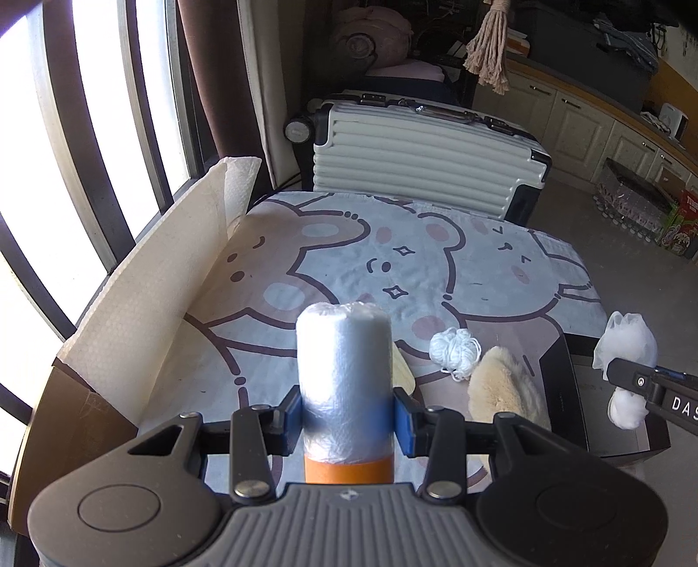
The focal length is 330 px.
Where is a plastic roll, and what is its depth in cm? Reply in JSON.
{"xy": [345, 343], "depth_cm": 12.6}
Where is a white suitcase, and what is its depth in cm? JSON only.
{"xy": [376, 144], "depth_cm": 55.5}
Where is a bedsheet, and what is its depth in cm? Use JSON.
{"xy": [439, 268], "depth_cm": 52.4}
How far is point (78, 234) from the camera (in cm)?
33.3
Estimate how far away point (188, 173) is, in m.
0.583
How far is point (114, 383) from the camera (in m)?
0.299
